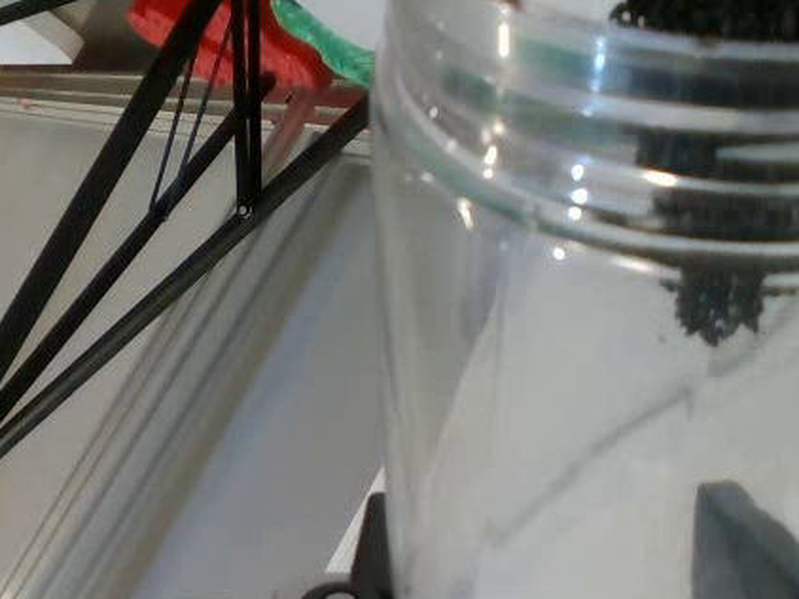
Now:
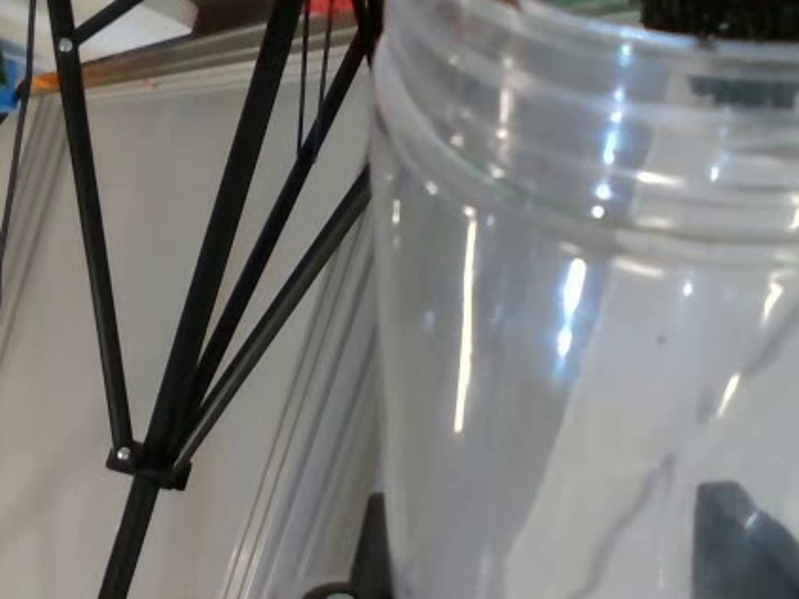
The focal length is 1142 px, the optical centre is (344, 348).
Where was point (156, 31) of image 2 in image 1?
[36, 52]
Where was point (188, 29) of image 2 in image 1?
[69, 60]
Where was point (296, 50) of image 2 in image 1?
[169, 107]
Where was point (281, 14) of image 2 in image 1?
[162, 69]
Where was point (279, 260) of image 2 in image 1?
[110, 309]
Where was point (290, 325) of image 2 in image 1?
[106, 376]
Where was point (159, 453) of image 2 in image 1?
out of view
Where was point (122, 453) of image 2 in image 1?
out of view
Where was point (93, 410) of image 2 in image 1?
out of view
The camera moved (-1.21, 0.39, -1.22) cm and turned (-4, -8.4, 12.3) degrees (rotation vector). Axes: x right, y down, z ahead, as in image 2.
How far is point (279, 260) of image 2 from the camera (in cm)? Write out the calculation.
Same point in image 1: (110, 309)
Lens distortion: small
With the camera's turn undone = (110, 309) rotated by (4, 8.4, -12.3) degrees = (268, 263)
Parallax in x = 268 - 279 = -11 px
Pixels from centre = 268 - 344 = -76 px
Depth = (focal length * move right - pixels from centre * move ahead) / parallax = (1142 * (-1.21) - (-76) * (-1.22)) / (-11) = (-1381.82 - 92.72) / (-11) = -1474.54 / (-11) = 134.0 cm
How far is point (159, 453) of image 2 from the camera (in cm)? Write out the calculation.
Same point in image 1: out of view, so can't triangulate
Depth: about 83.9 cm
